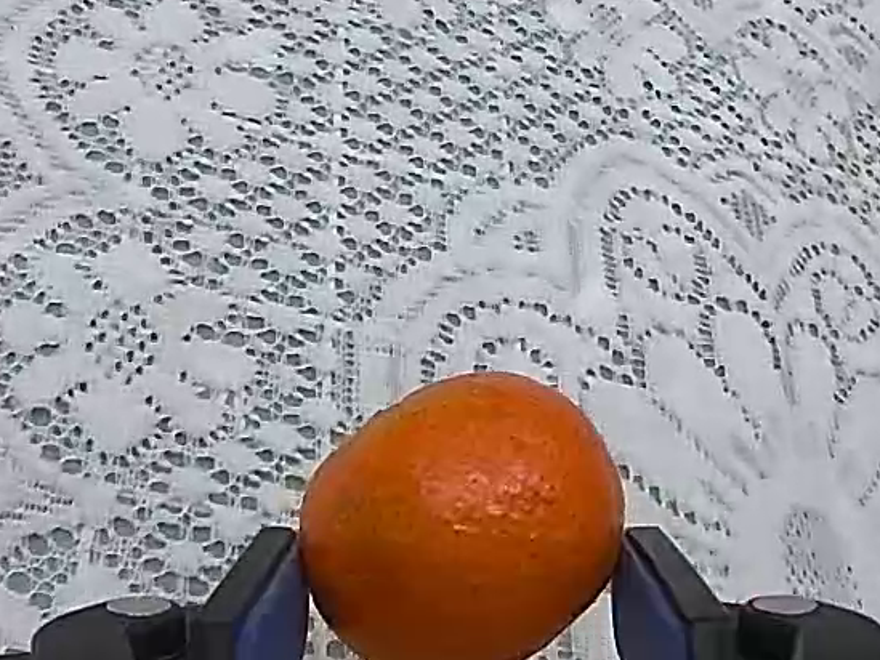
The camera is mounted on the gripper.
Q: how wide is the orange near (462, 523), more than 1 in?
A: Yes.
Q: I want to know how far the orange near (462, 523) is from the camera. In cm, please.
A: 13.5 cm.
